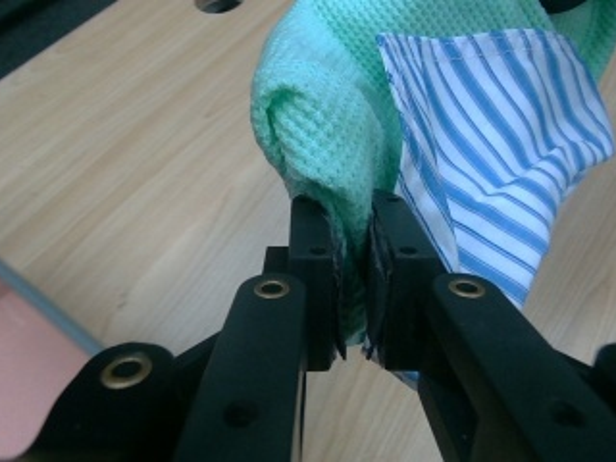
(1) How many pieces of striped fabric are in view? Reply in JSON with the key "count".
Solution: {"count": 1}
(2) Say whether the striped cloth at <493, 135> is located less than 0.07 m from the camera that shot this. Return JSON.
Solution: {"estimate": false}
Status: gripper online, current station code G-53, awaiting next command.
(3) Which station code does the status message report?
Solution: G-53
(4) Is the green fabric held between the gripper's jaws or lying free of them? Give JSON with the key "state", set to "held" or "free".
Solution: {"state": "held"}
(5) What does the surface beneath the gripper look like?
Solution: Light wood grain
